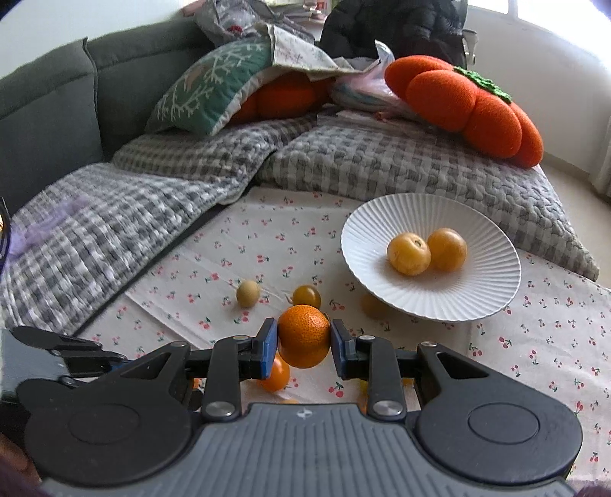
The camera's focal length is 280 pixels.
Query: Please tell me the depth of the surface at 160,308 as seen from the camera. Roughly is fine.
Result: It's roughly 30 centimeters from the lens.
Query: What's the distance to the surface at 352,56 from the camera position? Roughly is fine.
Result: Around 90 centimeters.
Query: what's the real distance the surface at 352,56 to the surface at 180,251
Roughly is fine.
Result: Around 102 centimeters, point to point.
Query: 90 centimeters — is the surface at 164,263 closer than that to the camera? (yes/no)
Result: yes
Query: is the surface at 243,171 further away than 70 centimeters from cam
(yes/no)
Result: no
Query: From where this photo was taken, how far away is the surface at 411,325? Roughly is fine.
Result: About 26 centimeters from the camera.
